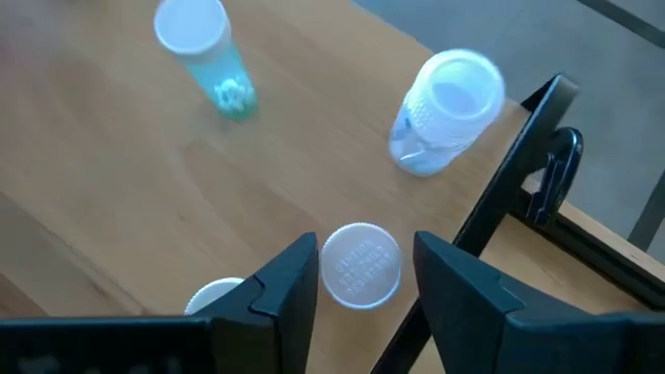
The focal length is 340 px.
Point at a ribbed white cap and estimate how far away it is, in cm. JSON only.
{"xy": [447, 104], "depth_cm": 11.6}
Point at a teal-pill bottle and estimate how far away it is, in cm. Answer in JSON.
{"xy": [206, 52], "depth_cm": 12.3}
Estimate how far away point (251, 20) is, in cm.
19.1
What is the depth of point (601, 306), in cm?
30.7
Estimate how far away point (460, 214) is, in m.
0.17
